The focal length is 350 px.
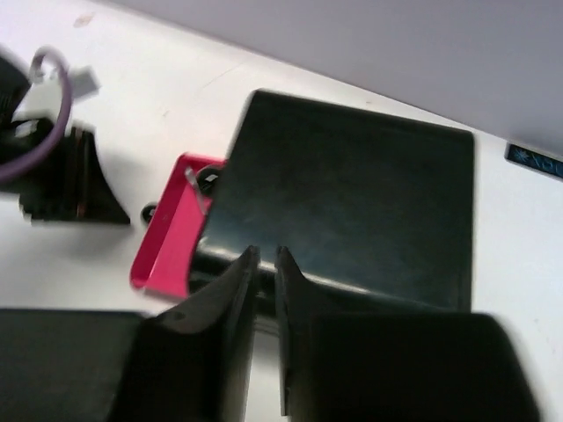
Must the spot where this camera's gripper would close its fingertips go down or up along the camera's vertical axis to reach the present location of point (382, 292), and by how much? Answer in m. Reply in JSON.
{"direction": "down", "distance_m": 0.034}

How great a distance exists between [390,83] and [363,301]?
383 mm

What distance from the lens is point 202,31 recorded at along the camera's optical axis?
0.57m

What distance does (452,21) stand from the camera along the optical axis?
1.283ft

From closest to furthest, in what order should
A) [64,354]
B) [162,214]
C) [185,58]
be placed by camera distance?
[64,354], [162,214], [185,58]

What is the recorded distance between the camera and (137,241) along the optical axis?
1.420 ft

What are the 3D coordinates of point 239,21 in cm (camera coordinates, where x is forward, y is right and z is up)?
(51.7, -6.4, 29.5)

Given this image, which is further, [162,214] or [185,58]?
[185,58]

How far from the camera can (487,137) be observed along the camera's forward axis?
488 mm

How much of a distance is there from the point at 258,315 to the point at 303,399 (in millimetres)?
208

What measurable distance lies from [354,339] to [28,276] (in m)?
0.50

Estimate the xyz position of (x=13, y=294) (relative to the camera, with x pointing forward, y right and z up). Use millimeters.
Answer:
(407, -321, -94)

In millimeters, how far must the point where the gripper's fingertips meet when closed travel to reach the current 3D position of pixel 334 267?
96

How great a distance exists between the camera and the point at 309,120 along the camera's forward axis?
0.28 meters

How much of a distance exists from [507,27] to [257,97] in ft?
0.98

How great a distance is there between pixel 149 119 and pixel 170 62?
112 millimetres

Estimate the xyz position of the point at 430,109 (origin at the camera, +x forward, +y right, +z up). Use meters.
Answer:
(0.508, 0.221, 0.159)

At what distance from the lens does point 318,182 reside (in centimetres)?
25.8

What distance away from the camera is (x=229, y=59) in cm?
55.0

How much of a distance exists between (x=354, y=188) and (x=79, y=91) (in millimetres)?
298

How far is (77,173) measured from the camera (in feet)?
1.11

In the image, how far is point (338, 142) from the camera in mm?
271

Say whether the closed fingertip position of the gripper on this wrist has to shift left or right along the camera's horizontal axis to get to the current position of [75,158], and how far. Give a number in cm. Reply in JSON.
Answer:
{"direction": "left", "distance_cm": 19.5}

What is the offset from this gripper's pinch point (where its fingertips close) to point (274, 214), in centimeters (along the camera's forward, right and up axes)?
(9.9, 0.1, 1.8)

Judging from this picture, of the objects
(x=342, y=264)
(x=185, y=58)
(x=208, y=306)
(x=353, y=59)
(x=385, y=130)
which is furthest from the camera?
(x=185, y=58)

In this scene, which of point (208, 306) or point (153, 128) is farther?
point (153, 128)

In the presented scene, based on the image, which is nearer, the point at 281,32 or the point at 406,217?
the point at 406,217
